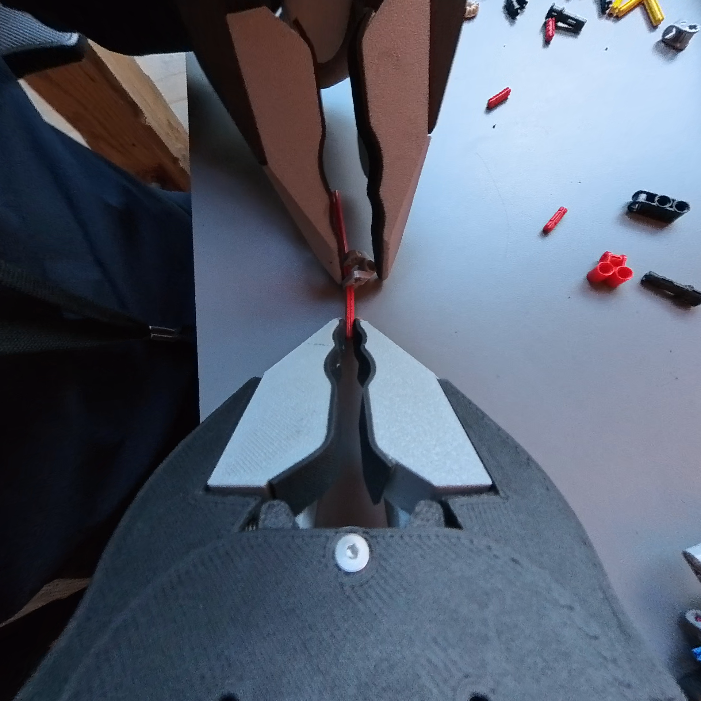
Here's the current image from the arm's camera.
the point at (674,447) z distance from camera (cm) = 13
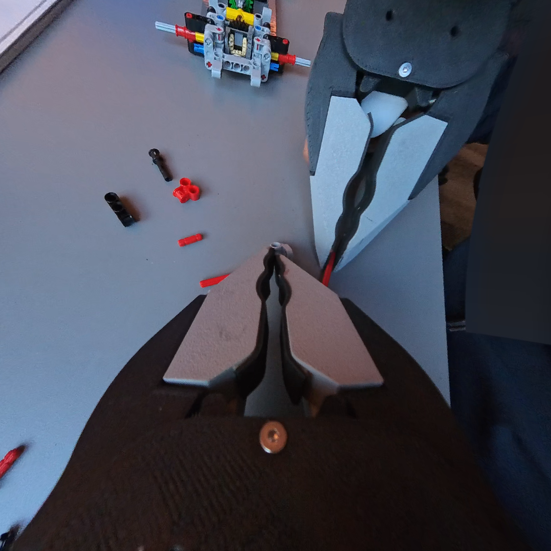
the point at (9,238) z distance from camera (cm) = 13
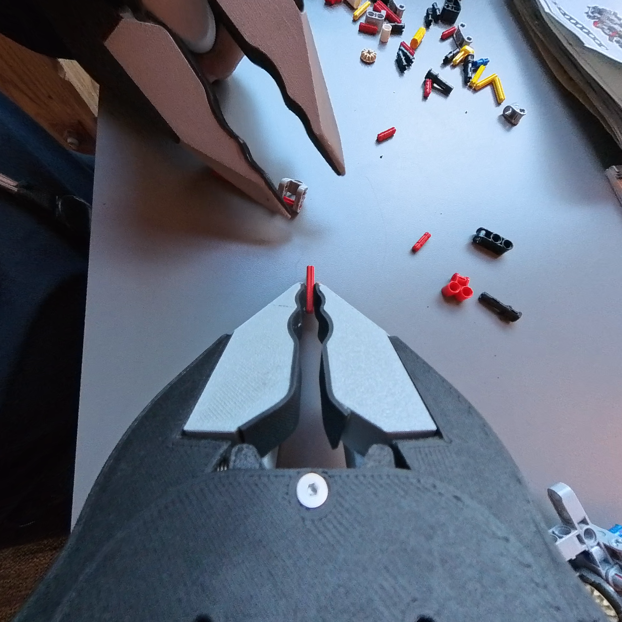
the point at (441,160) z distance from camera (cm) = 19
